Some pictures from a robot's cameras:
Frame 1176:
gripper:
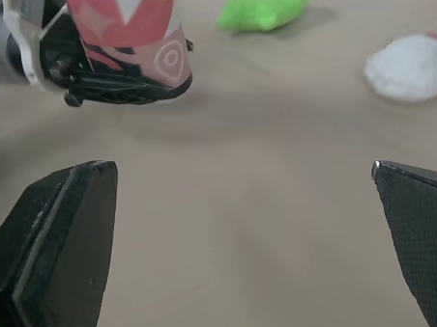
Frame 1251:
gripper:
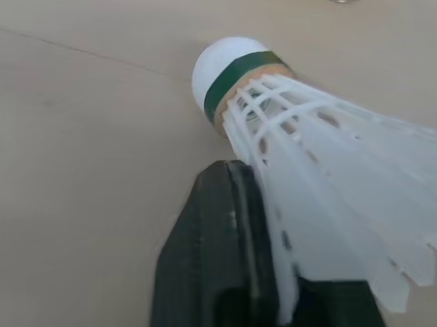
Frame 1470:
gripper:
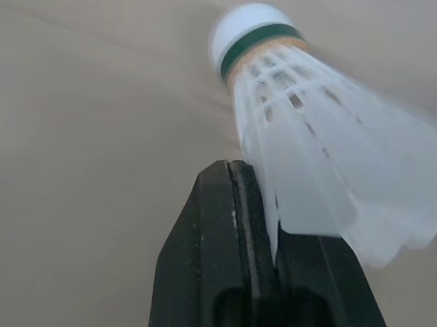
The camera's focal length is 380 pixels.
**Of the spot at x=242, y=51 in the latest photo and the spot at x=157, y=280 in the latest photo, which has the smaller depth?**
The spot at x=157, y=280 in the latest photo.

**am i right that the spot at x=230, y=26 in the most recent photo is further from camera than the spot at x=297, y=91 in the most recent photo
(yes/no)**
Yes.

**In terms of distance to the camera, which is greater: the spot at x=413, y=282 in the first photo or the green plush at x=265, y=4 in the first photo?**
The green plush at x=265, y=4 in the first photo.

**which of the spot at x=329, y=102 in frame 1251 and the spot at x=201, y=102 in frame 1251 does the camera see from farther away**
The spot at x=201, y=102 in frame 1251.

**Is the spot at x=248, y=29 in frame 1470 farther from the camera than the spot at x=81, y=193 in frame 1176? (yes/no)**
Yes.

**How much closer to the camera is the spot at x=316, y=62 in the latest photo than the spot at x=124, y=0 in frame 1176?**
4.7 in.

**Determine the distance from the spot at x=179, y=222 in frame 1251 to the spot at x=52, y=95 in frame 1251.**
Approximately 3.3 in.

